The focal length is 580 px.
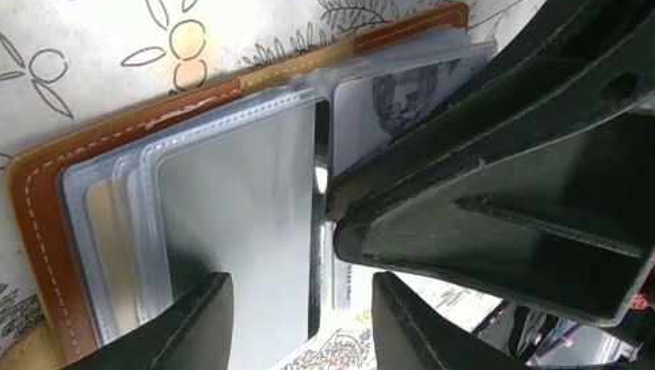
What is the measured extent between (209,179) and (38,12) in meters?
0.051

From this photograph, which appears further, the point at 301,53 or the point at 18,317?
the point at 301,53

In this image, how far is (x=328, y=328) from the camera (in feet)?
0.742

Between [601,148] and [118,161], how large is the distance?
0.116m

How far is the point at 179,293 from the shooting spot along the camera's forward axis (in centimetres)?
14.2

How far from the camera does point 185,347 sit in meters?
0.091

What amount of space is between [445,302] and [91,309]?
21.6 centimetres

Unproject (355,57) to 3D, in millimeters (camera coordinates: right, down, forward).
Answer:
(8, -37, 171)

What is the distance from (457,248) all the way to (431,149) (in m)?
0.029

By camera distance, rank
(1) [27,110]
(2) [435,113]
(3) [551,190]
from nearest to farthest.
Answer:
(1) [27,110], (3) [551,190], (2) [435,113]

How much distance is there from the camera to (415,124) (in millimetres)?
182

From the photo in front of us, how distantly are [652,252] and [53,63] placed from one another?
14.5 centimetres

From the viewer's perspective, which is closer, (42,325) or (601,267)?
(42,325)

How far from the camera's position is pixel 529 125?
0.143 m

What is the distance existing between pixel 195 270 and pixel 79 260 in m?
0.030

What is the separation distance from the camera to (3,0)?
0.098 metres

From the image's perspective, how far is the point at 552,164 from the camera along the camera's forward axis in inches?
5.90

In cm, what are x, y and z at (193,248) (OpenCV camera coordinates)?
(-3.3, 1.6, 14.0)

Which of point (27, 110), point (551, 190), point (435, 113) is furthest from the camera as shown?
point (435, 113)

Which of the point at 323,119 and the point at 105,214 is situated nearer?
the point at 105,214

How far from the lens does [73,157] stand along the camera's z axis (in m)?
0.115

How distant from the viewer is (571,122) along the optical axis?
0.450 ft

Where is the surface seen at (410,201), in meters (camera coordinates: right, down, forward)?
(0.021, 0.004, 0.150)
